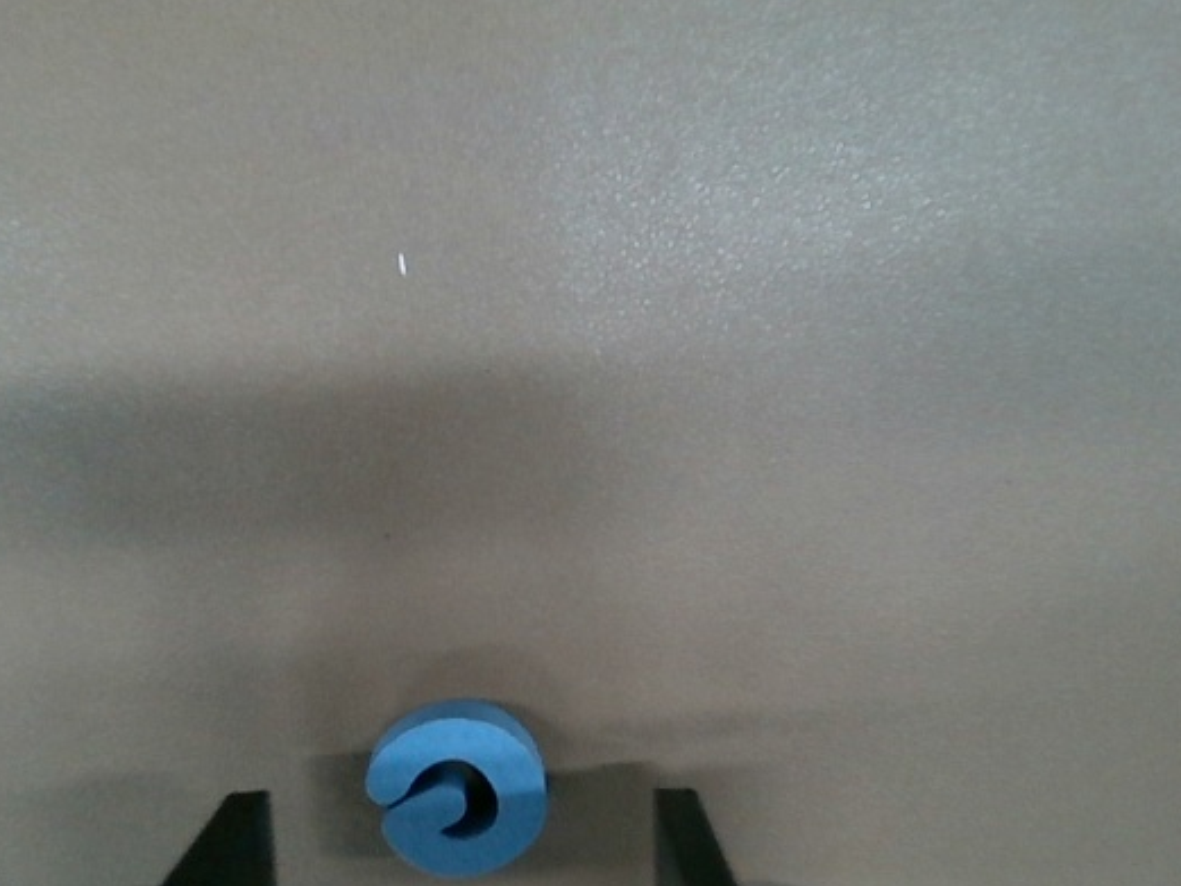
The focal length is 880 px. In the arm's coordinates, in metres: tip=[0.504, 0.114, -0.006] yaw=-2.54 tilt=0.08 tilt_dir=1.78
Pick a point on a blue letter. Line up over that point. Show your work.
Blue letter: pixel (454, 791)
Spot straight below the gripper: (461, 823)
Error right in the image ≈ 0.000 m
Error up in the image ≈ 0.010 m
Image right, in the arm's axes = (cos(yaw), sin(yaw)) = (cos(-2.54), sin(-2.54)) = (-0.824, -0.566)
Image up, in the arm's axes = (-sin(yaw), cos(yaw)) = (0.566, -0.824)
Move = error right × image right + error up × image up = 0.000 × (-0.824, -0.566) + 0.010 × (0.566, -0.824) = (0.006, -0.008) m
Target = tip + move = (0.504, 0.114) + (0.006, -0.008) = (0.510, 0.106) m
Distance to move = √(0.006² + (-0.008)²) = 0.010 m
Lined up before the move (within 0.02 m)? 0.010 < 0.02, so yes
